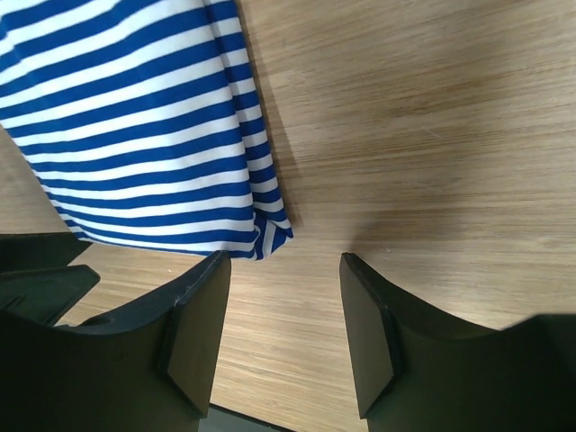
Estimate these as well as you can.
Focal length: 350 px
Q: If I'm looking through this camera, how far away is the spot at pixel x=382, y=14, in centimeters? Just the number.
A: 10.1
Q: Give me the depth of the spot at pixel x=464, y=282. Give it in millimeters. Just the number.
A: 134
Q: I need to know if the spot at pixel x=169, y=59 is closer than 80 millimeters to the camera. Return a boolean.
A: false
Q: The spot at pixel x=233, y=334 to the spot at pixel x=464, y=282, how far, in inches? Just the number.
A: 5.9
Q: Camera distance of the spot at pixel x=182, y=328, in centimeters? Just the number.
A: 8.2
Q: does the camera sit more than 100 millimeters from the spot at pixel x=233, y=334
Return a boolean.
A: true
